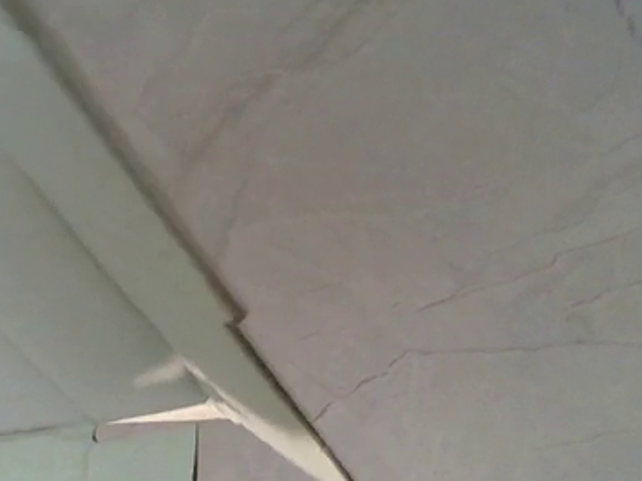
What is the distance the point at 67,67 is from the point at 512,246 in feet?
0.75

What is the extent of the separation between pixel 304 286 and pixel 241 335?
3.8 cm

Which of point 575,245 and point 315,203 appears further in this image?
point 315,203

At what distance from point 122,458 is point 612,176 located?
249mm

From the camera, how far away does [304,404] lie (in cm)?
29.0

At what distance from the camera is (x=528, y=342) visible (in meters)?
0.25

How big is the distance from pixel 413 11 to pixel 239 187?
0.10 metres

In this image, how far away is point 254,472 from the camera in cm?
30.3

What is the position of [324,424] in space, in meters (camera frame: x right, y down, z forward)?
(0.001, 0.075, 0.287)

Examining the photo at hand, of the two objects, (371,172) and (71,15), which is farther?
(71,15)

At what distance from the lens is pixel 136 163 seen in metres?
0.33

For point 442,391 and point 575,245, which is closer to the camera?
point 575,245

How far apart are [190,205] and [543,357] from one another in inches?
6.16

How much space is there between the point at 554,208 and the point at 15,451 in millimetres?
300

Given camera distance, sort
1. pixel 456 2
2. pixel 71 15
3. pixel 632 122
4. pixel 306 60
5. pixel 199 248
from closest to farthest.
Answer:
pixel 632 122, pixel 456 2, pixel 306 60, pixel 199 248, pixel 71 15

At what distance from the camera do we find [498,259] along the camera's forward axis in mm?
255

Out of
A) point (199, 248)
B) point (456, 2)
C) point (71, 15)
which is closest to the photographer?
point (456, 2)

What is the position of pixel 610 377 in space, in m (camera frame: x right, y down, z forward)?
(0.092, 0.044, 0.240)

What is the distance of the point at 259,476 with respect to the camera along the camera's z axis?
30.2 centimetres

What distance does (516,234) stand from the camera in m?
0.25

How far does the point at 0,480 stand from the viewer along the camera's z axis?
369mm

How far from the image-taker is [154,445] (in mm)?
329

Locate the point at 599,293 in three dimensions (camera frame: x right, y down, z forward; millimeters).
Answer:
(88, 18, 241)
